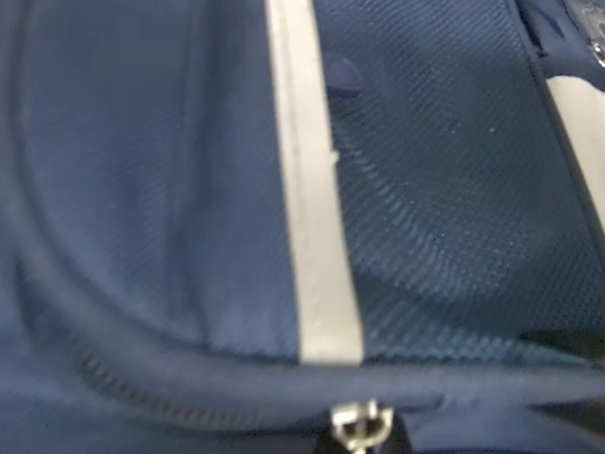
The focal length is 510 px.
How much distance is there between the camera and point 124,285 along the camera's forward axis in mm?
80

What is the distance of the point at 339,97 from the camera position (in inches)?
4.77

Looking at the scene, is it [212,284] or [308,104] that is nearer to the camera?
[212,284]

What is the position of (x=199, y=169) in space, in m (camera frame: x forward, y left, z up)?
(0.094, 0.018, 0.010)

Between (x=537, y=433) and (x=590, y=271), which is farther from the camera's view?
(x=590, y=271)

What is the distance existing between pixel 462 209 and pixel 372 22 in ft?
0.197

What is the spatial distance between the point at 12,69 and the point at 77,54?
1.1 cm

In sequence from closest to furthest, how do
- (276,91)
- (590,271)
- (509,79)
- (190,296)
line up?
(190,296) < (276,91) < (590,271) < (509,79)

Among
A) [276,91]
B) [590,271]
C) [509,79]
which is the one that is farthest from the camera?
[509,79]

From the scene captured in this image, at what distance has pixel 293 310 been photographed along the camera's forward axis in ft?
0.270

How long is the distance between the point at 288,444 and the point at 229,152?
4.9 cm

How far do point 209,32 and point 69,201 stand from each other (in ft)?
0.159

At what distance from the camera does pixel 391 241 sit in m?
0.103

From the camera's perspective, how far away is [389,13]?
0.149 meters

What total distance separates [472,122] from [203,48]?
7.8cm

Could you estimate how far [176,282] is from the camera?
0.269ft

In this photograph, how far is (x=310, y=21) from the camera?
0.396ft

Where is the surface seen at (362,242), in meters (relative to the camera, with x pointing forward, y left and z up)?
(0.098, -0.012, -0.002)

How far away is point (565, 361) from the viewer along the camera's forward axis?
10.2 cm

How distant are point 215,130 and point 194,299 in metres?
0.032

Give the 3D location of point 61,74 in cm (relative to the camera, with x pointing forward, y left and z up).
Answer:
(9.6, 4.4, 2.7)

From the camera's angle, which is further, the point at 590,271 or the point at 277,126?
the point at 590,271

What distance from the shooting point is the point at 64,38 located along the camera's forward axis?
100 millimetres
